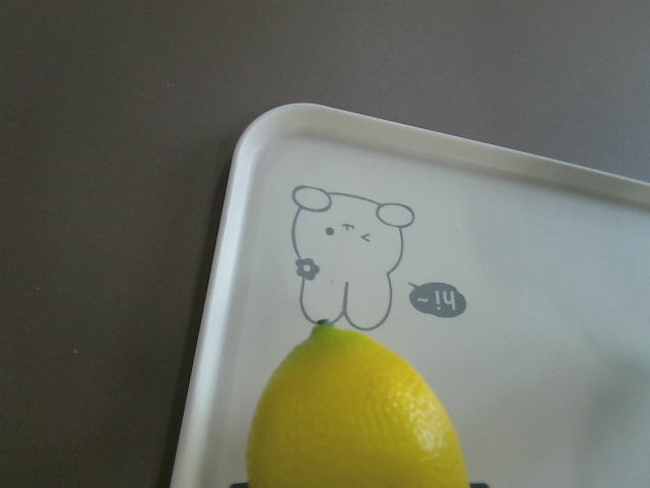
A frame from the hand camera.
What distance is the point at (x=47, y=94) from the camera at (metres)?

0.203 metres

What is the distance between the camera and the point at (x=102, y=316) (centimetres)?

18.5 centimetres

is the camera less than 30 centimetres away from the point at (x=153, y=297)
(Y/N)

Y

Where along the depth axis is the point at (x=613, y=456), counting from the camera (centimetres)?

22.1 centimetres

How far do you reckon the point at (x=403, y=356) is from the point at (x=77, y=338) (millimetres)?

134 millimetres

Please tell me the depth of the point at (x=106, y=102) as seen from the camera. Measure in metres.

0.209 metres

